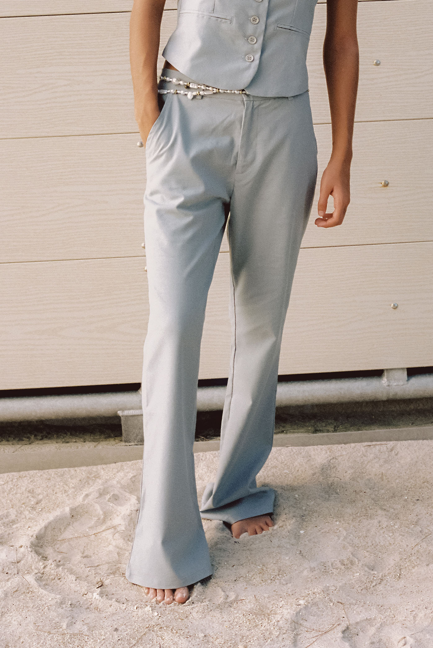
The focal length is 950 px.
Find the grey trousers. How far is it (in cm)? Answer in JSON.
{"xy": [180, 275], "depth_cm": 203.2}
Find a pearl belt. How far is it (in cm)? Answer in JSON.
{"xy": [195, 85], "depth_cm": 199.2}
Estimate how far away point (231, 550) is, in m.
2.268
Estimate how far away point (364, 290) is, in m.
2.886
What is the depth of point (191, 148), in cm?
200.0
